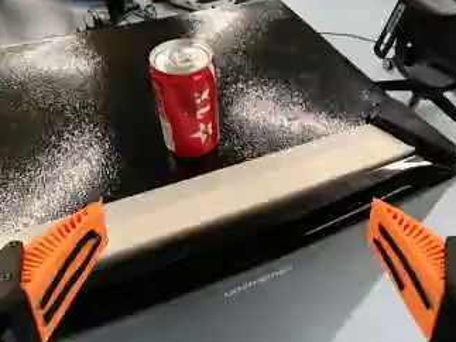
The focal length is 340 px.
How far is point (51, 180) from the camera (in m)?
0.317
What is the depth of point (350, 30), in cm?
217.9
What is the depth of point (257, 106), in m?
0.398
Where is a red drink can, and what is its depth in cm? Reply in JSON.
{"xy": [184, 102], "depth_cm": 29.1}
